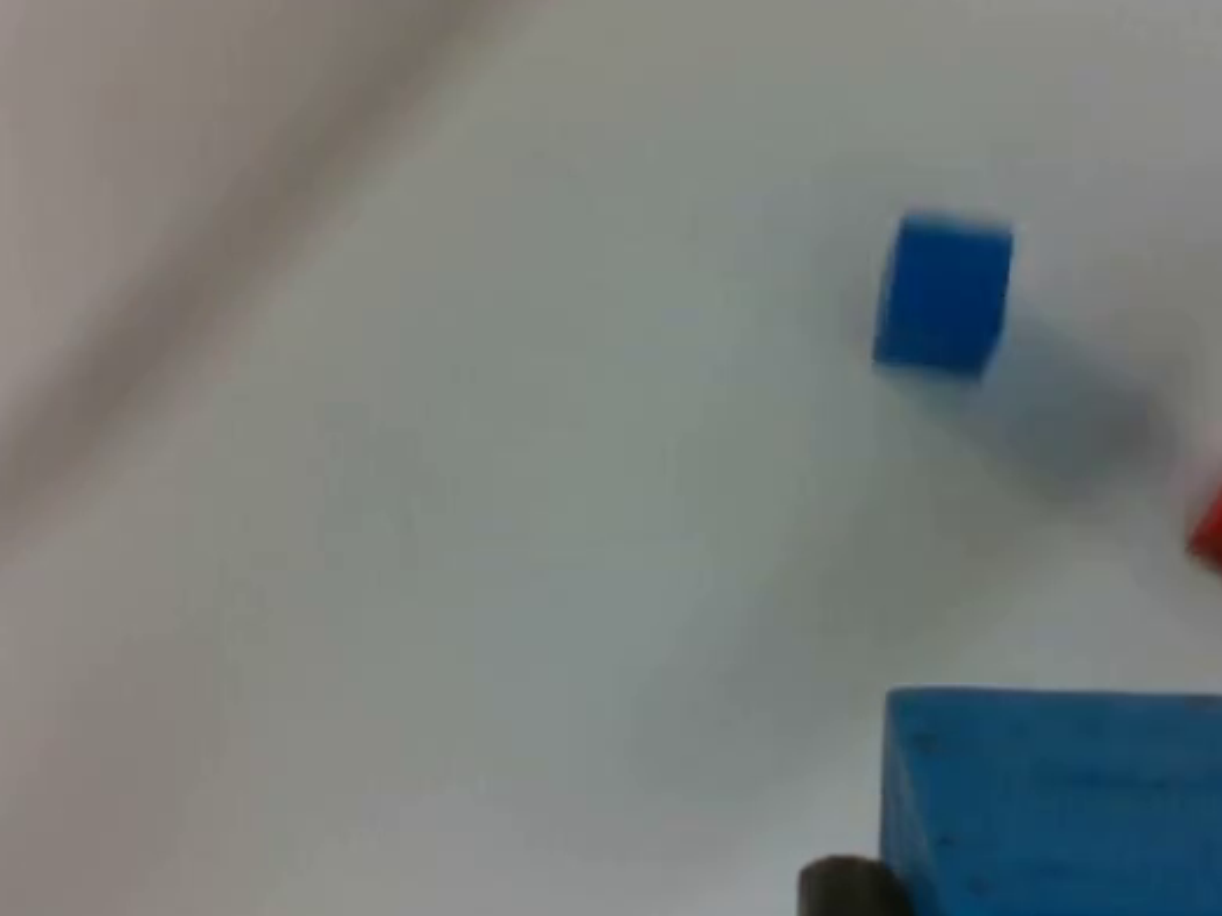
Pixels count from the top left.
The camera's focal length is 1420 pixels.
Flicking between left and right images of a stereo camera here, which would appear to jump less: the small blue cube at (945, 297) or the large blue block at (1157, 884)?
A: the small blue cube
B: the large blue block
A
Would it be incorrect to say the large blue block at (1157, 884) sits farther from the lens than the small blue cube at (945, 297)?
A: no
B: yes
B
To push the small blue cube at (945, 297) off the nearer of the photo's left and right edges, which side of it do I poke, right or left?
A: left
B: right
A
